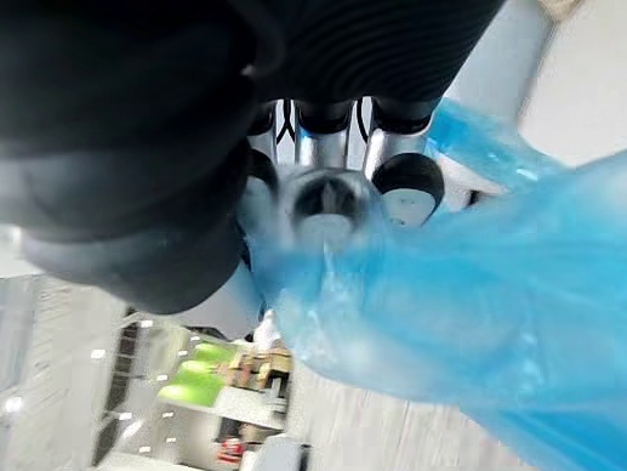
(1) Estimate depth: the bag at 488,288. In mm, please.
Solution: It's about 110 millimetres away.
(2) Distance of the point at 533,330 from the lens? In mm, please.
Solution: About 112 millimetres from the camera.
(3) How far does the camera sit from the point at 312,245? In mm, please.
Solution: It's about 97 millimetres away.
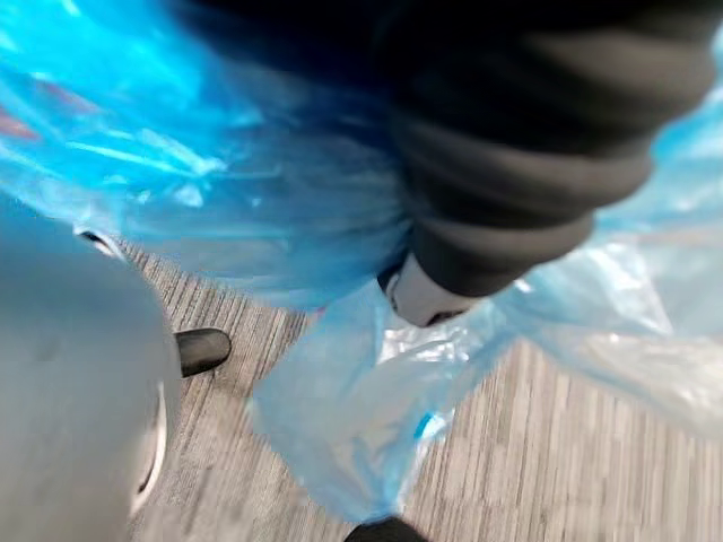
(4) Estimate depth: the point at 487,285. In mm, please.
Solution: It's about 67 millimetres away.
(5) Distance of the point at 552,459 from the lens? In mm, please.
Solution: About 817 millimetres from the camera.
(6) How far does the camera sit from the point at 680,449? In mm, please.
Solution: It's about 1052 millimetres away.
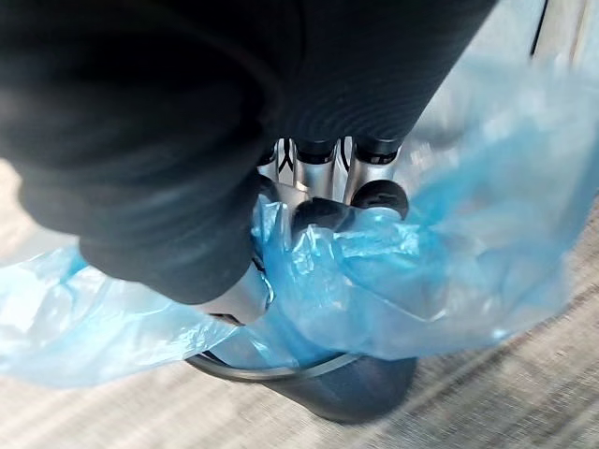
(7) Estimate depth: the point at 444,63. In mm, please.
Solution: It's about 64 millimetres away.
(8) Distance of the small dark bin at 342,398 from the lens? In mm, please.
Solution: About 190 millimetres from the camera.
(9) How far does the camera sit from the point at 327,157? In mm, please.
Solution: It's about 121 millimetres away.
